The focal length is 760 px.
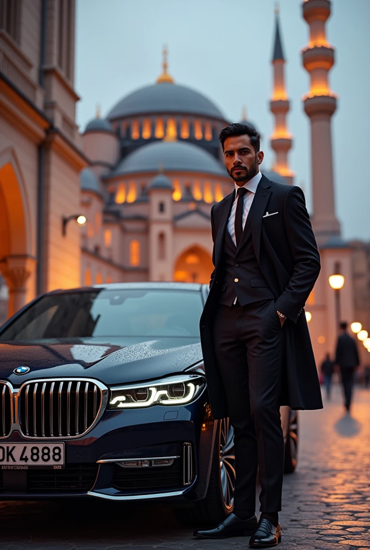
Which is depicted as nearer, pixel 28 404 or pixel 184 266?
pixel 28 404

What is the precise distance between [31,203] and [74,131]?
3.25m

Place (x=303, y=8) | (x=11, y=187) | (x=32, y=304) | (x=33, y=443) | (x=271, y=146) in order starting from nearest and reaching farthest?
(x=33, y=443) → (x=32, y=304) → (x=11, y=187) → (x=303, y=8) → (x=271, y=146)

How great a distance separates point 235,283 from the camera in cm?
391

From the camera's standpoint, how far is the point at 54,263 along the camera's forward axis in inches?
700

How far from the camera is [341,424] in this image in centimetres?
1298

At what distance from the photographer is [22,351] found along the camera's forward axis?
14.2 ft

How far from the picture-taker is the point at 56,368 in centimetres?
392

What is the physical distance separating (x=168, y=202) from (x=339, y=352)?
56.0m

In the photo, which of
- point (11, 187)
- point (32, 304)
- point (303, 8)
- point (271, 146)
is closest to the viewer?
point (32, 304)

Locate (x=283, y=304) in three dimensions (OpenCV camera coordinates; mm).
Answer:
(478, 142, 3693)

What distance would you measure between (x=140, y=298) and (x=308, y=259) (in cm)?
192

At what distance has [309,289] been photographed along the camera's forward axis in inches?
149

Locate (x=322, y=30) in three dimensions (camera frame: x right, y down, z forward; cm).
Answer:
(970, -1728, 5381)

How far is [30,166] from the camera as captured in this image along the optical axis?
16.9 metres

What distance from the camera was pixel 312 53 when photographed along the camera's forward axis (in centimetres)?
5394

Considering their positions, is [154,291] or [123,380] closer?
[123,380]

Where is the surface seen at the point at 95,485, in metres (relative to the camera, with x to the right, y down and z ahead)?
(-0.44, 1.03, 3.73)

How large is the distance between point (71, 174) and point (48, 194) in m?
2.11

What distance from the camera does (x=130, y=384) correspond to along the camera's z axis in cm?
385

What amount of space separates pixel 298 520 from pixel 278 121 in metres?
61.8

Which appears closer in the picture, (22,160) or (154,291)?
(154,291)

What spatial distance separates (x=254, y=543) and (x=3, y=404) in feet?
4.60
